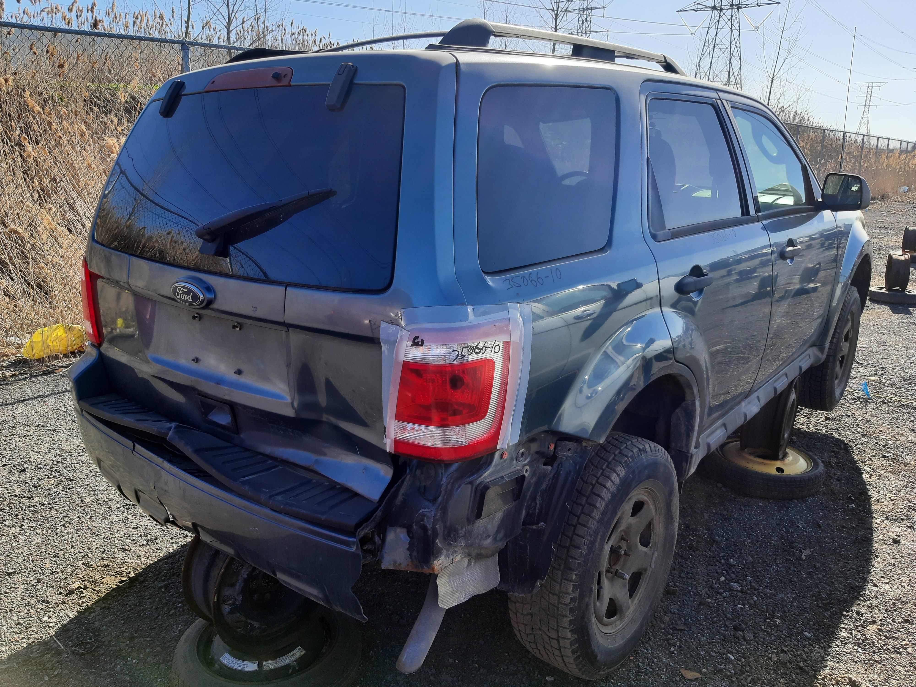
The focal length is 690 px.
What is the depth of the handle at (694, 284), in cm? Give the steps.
Edge pixels: (675, 291), (713, 276)
True size ≈ 11.9 cm
Size in the image = √((713 - 675)² + (291 - 276)²) = 41 px
Distance from the camera = focal length · true size / size in the image = 690 · 11.9 / 41 = 200.3 cm
